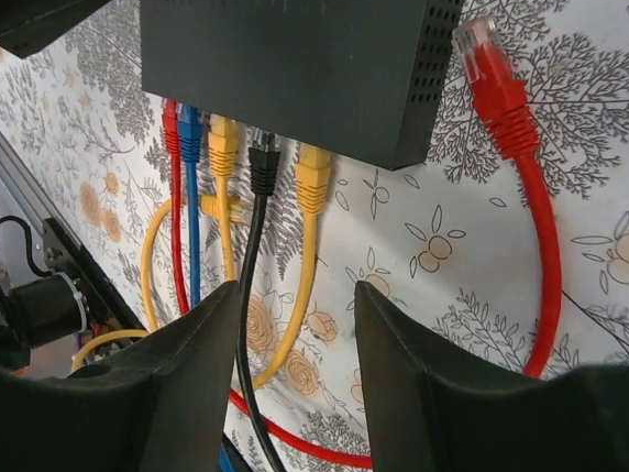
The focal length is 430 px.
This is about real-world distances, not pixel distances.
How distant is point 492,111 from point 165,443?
0.408ft

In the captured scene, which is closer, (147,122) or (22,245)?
(147,122)

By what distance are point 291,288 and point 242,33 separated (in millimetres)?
125

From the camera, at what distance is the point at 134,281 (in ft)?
1.162

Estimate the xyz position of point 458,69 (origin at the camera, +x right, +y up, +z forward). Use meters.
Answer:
(0.049, 0.056, 0.148)

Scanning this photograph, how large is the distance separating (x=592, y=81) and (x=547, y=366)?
9.4cm

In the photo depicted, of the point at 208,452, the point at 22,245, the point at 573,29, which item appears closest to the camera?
the point at 208,452

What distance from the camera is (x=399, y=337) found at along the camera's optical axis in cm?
9.4

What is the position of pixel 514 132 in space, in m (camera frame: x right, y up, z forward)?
(0.060, 0.031, 0.132)

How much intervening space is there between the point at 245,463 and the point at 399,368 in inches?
10.97

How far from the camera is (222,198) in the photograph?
0.227 metres

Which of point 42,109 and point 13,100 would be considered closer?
point 42,109

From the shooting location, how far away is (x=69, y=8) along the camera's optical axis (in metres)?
0.154

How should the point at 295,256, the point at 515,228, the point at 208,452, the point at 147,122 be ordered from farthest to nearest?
the point at 147,122 > the point at 295,256 > the point at 515,228 > the point at 208,452

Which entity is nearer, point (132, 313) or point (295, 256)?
point (295, 256)

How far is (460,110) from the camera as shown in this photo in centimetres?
15.0

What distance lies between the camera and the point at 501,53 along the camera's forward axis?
0.137 m

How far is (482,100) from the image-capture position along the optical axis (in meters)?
0.135

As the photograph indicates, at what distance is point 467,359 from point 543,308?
0.260ft

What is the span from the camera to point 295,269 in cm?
22.4

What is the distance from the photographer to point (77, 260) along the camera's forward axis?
1.393 feet

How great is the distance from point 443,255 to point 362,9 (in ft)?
0.303

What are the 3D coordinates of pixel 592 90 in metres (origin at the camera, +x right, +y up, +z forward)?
(0.080, 0.042, 0.125)
